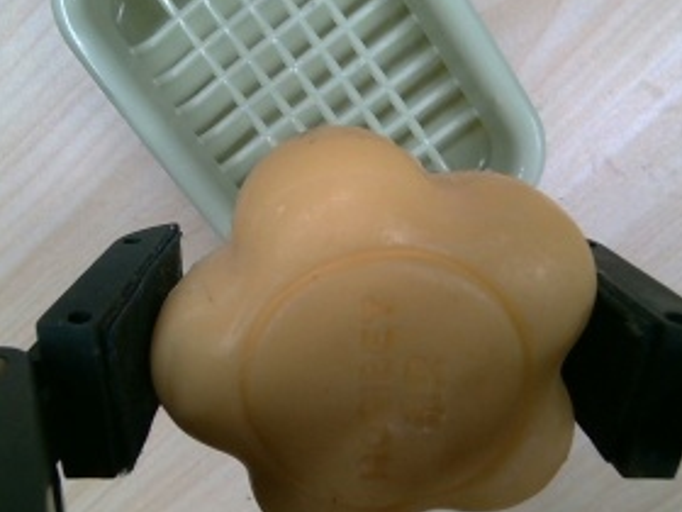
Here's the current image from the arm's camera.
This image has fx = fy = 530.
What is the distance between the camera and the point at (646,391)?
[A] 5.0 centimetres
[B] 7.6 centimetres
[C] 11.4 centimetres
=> [B] 7.6 centimetres
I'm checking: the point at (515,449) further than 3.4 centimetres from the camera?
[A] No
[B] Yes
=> [B] Yes
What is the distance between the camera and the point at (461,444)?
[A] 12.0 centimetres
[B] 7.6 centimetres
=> [B] 7.6 centimetres
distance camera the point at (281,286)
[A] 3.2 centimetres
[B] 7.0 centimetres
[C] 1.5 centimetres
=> [B] 7.0 centimetres
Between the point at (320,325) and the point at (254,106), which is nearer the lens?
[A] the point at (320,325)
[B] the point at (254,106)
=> [A] the point at (320,325)
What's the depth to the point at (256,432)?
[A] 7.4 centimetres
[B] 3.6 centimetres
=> [A] 7.4 centimetres
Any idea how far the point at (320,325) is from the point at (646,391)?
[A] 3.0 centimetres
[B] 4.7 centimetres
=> [B] 4.7 centimetres
